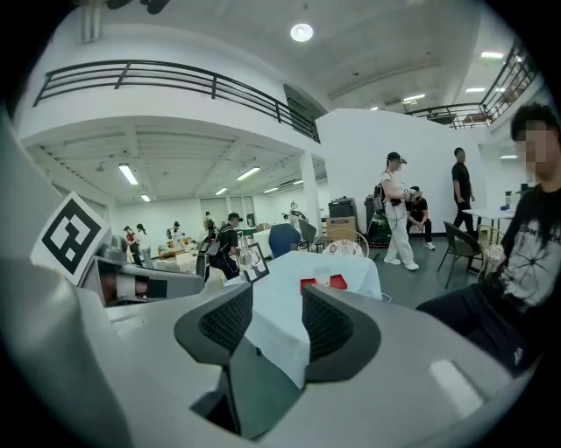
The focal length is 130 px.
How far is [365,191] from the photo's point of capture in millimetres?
2735

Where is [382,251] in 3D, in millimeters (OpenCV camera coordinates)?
(1927, 571, 2080)

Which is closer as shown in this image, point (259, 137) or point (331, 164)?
point (259, 137)

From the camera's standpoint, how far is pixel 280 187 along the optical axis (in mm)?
5910

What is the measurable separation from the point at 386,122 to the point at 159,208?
817.6 cm

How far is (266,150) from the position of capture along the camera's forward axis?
3.11 meters

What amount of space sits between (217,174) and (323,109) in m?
4.68

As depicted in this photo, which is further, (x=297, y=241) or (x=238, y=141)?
(x=238, y=141)

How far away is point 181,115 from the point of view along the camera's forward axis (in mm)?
1167

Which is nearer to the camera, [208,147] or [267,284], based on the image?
[267,284]

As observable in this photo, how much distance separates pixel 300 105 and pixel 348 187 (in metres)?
4.27

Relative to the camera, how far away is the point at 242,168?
158.19 inches

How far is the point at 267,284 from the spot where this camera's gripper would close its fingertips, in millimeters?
593

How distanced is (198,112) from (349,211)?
10.189ft

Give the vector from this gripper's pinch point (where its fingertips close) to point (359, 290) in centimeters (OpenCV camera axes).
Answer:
(33.9, 23.6, 35.5)

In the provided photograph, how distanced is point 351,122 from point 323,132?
32.70 inches

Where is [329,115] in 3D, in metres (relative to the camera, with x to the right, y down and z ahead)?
(1.405, -2.964, 3.034)

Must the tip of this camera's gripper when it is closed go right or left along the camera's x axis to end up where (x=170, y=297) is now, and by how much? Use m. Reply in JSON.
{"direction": "left", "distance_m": 0.106}

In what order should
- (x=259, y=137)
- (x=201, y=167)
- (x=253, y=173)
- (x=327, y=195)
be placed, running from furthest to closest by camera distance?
(x=327, y=195), (x=253, y=173), (x=201, y=167), (x=259, y=137)

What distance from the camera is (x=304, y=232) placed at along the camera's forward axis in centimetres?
213.3

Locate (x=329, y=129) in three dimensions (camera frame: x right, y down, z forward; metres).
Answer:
(1.381, -2.549, 3.119)

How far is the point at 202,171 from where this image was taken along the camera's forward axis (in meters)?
3.58

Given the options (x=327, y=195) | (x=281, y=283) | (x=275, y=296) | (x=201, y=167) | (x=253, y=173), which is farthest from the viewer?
(x=327, y=195)

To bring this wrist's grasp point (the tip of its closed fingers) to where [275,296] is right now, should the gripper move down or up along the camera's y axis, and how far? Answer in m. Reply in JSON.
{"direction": "down", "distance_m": 0.272}

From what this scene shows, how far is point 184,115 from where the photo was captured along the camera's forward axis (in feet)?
3.91

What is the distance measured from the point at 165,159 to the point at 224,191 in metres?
3.28

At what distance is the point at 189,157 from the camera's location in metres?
2.59
